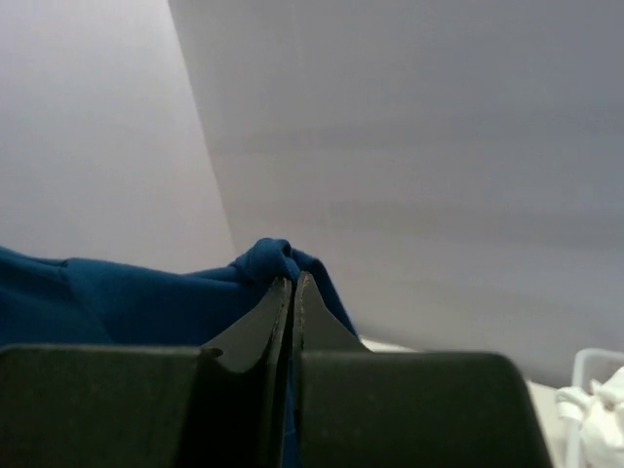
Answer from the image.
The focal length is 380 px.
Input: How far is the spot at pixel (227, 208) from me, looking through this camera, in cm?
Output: The camera is 118.3 cm from the spot at pixel (227, 208).
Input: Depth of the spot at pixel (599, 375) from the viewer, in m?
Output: Roughly 0.699 m.
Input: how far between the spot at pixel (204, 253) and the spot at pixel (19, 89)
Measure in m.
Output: roughly 0.587 m
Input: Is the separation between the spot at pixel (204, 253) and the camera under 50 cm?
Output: nope
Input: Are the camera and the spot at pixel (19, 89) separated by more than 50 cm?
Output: yep
